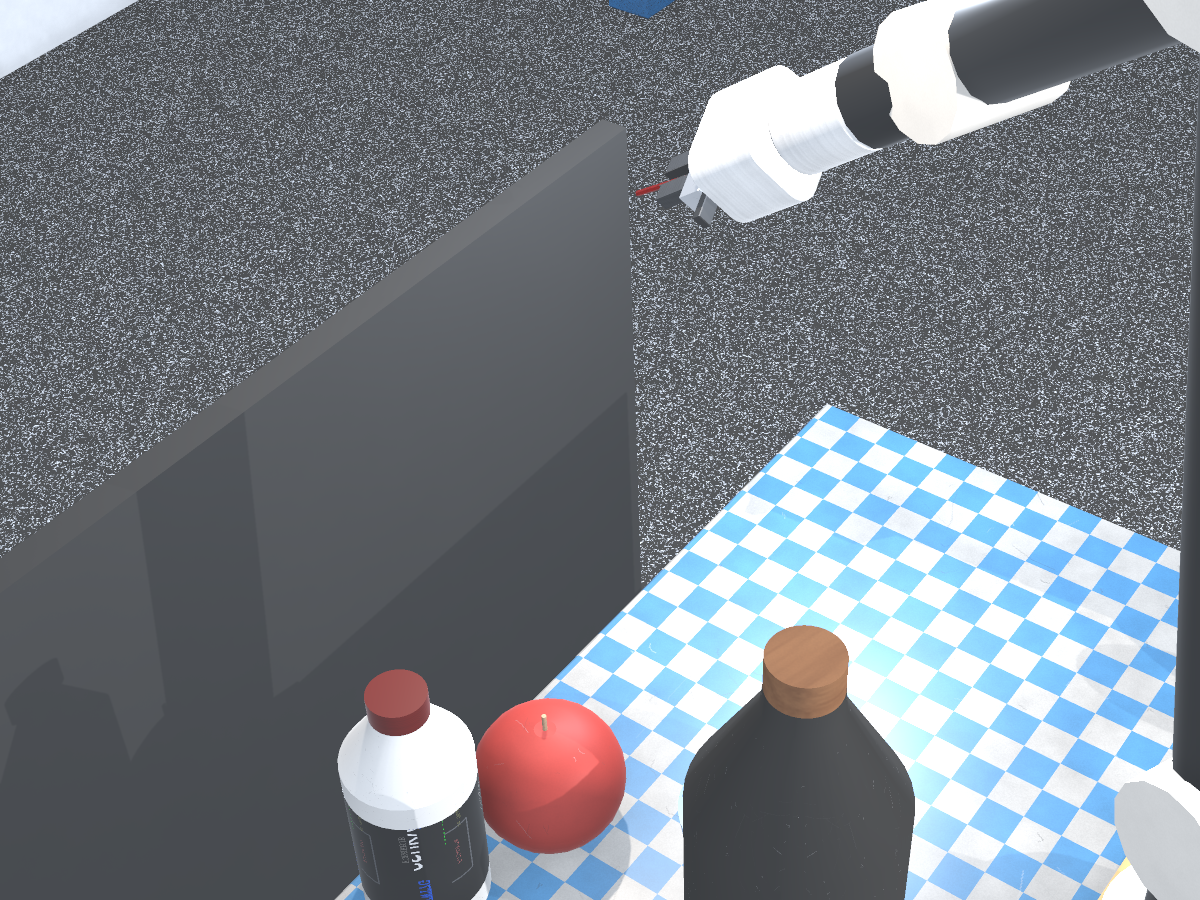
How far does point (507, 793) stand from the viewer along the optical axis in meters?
0.915

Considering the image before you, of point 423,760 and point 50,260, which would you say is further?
point 50,260

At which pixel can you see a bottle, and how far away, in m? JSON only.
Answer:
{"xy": [414, 796], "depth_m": 0.853}

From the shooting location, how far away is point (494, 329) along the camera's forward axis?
1.177 metres

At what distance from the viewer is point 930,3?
0.894 meters

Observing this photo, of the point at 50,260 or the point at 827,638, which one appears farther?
the point at 50,260

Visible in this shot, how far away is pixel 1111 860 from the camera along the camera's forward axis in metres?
0.940

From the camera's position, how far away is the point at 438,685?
1.291 meters

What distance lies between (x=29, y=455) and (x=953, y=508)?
5.888 ft

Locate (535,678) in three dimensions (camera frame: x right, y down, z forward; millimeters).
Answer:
(-50, 178, 1409)

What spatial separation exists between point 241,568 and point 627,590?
489mm

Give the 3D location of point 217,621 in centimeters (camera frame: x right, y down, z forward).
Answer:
(-22.3, 10.0, 105.5)

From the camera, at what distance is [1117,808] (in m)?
0.822

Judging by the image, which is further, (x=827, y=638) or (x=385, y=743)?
(x=385, y=743)

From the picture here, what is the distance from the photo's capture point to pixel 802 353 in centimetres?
271.5

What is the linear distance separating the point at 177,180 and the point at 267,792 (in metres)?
2.160

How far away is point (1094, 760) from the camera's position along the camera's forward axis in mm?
990

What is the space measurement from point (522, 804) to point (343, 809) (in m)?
0.371
